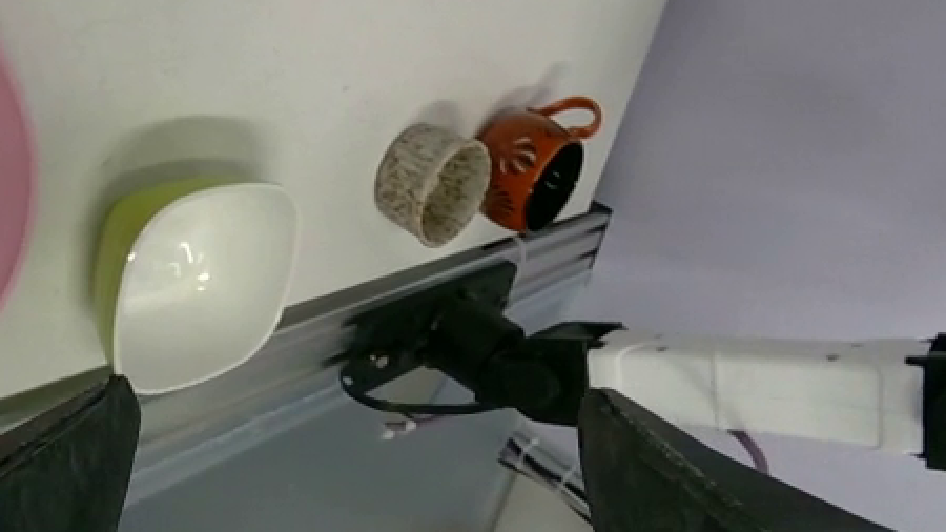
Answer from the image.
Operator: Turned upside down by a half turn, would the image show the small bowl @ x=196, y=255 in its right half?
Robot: Yes
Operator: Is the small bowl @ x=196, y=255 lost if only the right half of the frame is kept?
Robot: Yes
